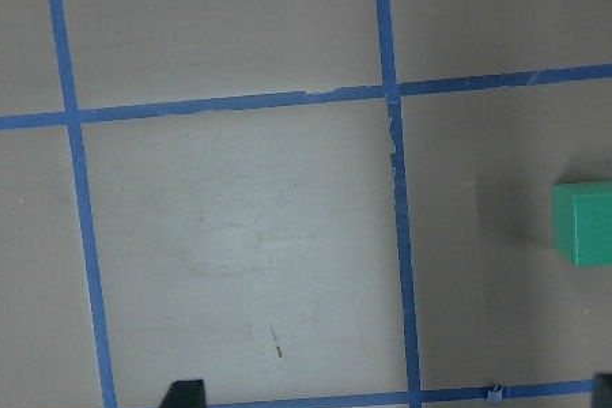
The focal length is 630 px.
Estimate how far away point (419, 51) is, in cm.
45.7
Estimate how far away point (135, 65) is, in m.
0.464
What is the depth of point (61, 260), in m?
0.484
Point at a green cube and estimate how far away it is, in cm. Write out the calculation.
Location: (600, 216)
Opposite edges: (599, 183), (601, 264)
Size in the image = √((601 − 599)² + (264 − 183)²) = 81 px
Real size ≈ 5.7 cm
Distance from the camera = focal length × real size / size in the image = 630 × 5.7 / 81 = 44.3 cm
